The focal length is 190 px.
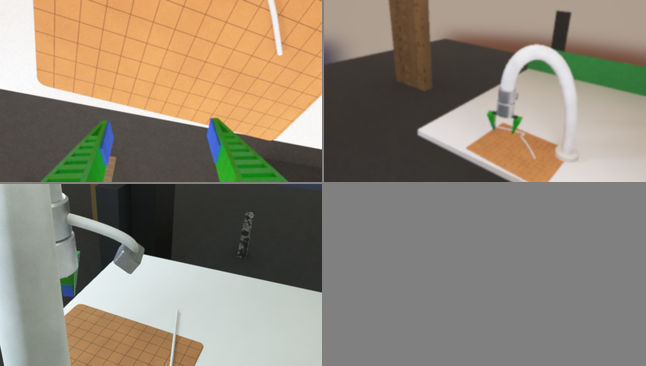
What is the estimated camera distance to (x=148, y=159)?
1867 millimetres

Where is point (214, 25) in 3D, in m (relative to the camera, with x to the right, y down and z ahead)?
(0.053, -0.064, 0.188)

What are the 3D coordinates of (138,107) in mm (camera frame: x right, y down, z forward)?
(-29, 21, 248)

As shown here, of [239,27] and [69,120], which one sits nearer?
[239,27]

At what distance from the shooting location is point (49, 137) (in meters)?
1.66

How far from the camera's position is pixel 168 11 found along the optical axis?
17.9 cm

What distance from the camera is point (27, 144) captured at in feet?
5.61

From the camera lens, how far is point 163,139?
1.69 metres

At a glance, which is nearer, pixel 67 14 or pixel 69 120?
pixel 67 14

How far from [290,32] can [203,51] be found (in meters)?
0.09

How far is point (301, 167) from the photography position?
1.92m

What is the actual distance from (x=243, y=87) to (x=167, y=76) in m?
0.10

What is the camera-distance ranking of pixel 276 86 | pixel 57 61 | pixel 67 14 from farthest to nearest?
pixel 276 86 → pixel 57 61 → pixel 67 14

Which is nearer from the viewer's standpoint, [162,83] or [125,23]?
[125,23]

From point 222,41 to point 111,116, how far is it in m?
1.43

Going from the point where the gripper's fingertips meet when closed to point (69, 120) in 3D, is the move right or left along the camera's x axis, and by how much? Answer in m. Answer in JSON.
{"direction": "left", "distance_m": 0.742}

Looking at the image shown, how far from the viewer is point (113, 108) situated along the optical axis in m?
0.25

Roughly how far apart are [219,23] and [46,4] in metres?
0.16

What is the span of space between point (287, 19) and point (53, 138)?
188.7 centimetres

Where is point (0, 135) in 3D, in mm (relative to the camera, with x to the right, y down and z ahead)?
(-1378, 378, 1630)

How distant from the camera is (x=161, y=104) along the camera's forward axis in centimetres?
24.6

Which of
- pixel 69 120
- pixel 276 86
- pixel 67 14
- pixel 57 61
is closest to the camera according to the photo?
pixel 67 14

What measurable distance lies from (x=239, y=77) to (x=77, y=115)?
1507 mm

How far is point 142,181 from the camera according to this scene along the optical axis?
2106 mm

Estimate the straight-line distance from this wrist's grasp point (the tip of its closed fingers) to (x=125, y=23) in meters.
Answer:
0.11

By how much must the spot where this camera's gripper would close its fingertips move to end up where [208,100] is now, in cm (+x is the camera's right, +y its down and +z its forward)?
(6.2, -1.3, 11.3)
